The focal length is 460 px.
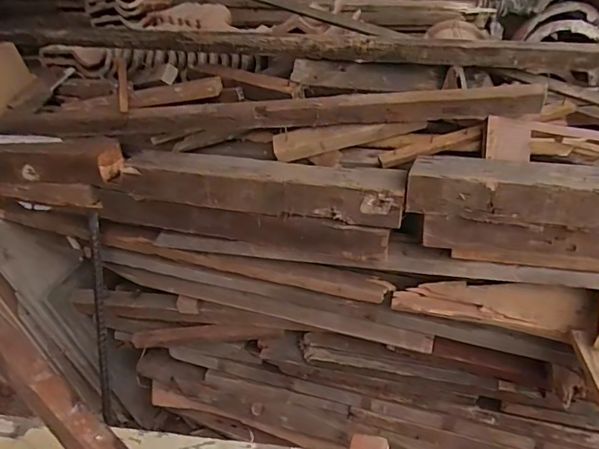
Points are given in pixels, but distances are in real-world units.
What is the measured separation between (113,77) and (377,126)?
1083mm

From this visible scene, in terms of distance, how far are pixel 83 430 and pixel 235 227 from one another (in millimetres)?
551

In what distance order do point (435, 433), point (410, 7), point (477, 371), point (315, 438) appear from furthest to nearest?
point (410, 7) → point (315, 438) → point (435, 433) → point (477, 371)

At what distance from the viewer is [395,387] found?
1272 millimetres

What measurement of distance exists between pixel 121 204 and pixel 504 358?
99.9cm

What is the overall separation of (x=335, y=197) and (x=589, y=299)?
0.559 metres

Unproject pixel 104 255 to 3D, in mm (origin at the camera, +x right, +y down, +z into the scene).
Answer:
(-516, 82, 1226)

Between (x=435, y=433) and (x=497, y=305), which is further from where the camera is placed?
(x=435, y=433)

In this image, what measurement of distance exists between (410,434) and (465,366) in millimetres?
285

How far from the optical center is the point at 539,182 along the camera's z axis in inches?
32.26

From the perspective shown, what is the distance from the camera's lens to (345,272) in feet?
3.562

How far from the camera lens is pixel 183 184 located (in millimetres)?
1042

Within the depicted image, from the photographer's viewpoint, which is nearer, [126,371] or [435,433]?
[435,433]

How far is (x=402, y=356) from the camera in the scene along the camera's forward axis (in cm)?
118.5

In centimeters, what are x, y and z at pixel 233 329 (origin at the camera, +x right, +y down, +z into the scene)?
(-18.9, 30.2, 133.6)

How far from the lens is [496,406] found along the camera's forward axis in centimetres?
118.4

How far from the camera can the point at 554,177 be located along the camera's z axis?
0.830 metres

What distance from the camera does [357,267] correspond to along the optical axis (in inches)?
41.14

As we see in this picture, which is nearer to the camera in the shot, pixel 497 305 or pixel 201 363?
pixel 497 305

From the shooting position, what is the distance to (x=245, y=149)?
1.199 metres

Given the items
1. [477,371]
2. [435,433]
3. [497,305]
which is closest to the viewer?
[497,305]

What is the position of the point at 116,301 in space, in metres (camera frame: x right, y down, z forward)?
(-0.545, 0.228, 1.378)

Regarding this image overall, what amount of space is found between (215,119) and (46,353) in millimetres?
963
